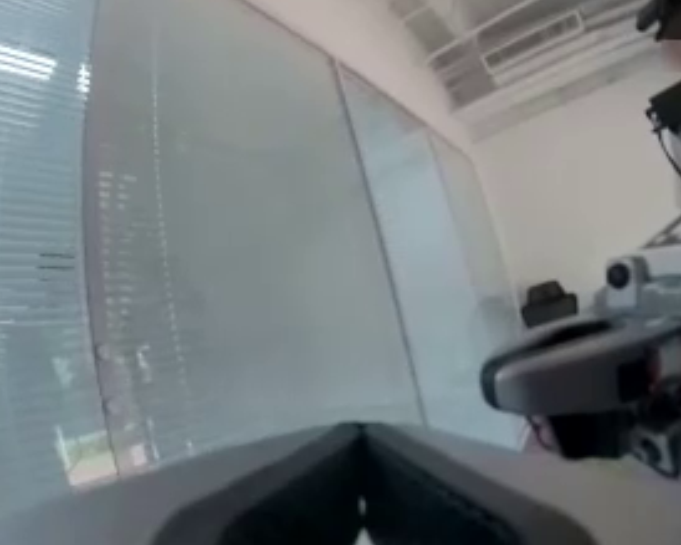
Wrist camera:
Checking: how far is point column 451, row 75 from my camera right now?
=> About 3143 mm
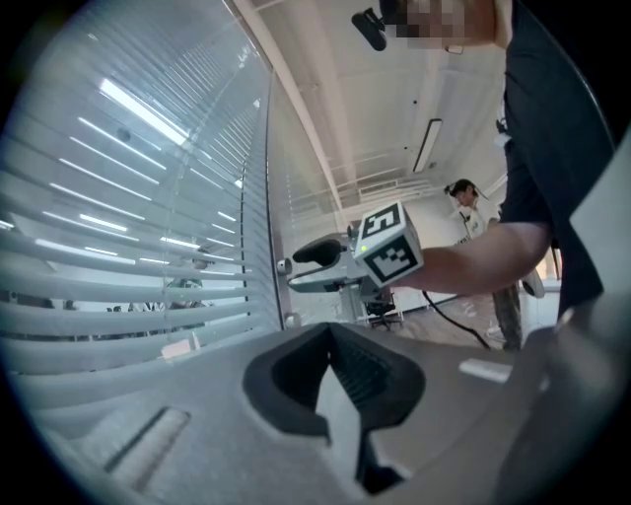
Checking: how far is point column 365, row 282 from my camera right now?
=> About 198 mm
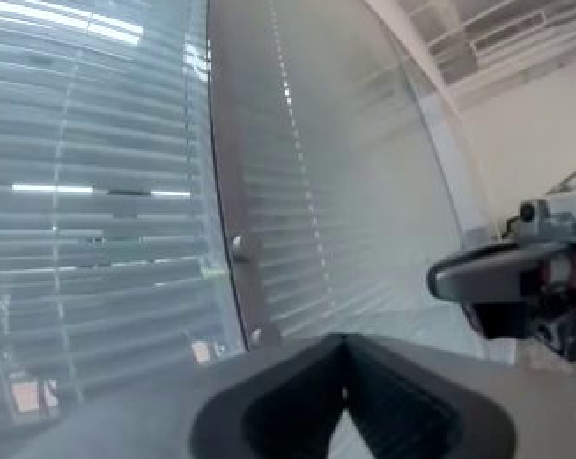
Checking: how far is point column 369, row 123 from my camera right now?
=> About 625 mm
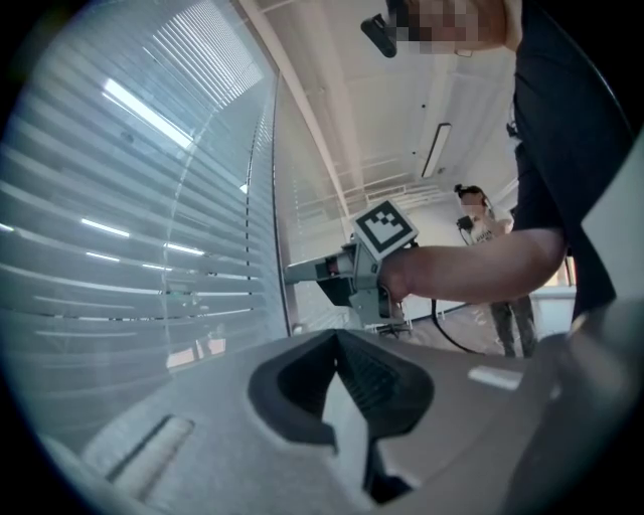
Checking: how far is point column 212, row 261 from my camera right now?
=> About 153 mm
